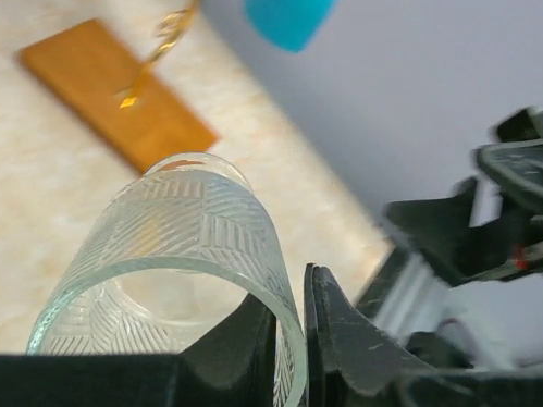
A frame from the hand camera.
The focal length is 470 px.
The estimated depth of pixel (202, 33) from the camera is 73.8 cm.
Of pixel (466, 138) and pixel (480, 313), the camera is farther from pixel (480, 313).
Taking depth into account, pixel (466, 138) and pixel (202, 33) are 43.0 cm apart.
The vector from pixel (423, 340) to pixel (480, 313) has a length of 35.8 cm.
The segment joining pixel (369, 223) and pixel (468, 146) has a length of 19.2 cm.
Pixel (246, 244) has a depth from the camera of 12.6 cm.
